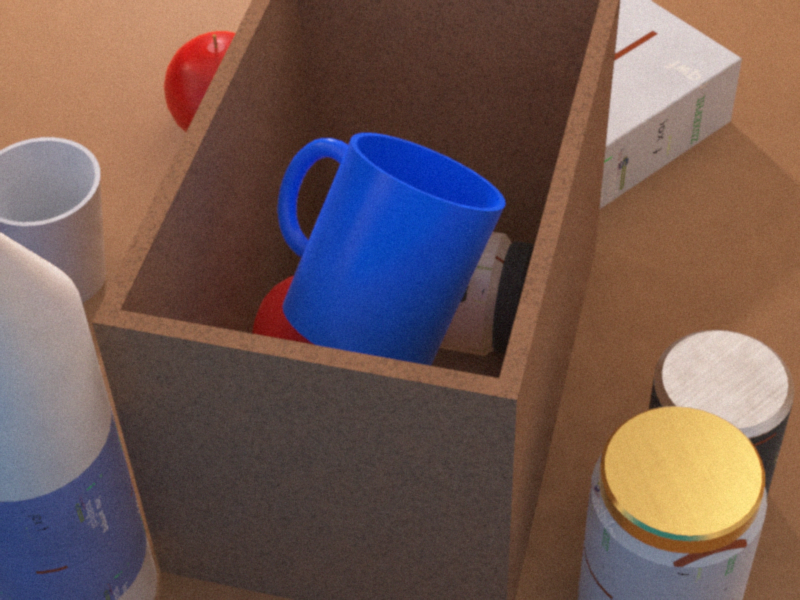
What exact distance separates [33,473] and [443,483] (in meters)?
0.19

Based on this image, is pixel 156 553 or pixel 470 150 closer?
pixel 156 553

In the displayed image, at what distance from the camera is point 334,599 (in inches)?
33.73

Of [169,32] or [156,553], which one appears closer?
[156,553]

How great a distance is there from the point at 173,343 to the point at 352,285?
3.82 inches

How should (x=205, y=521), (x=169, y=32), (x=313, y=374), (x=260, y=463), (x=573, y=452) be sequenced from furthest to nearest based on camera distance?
(x=169, y=32)
(x=573, y=452)
(x=205, y=521)
(x=260, y=463)
(x=313, y=374)

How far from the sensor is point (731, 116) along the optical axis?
1.11m

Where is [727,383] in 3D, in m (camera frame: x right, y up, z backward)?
(0.174, -0.044, -0.822)

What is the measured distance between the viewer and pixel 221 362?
715 mm

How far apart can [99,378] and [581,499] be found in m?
0.31

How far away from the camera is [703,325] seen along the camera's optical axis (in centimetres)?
99.2

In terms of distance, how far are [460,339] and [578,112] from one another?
190mm

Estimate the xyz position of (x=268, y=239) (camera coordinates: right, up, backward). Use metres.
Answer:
(-0.081, 0.037, -0.950)

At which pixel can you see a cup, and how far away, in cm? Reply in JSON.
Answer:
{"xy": [49, 193], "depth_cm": 101.6}

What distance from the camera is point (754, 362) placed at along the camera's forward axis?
0.83 m

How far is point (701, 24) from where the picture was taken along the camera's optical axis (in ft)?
3.90

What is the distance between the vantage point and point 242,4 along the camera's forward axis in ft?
4.00

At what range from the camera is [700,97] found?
1.06 metres
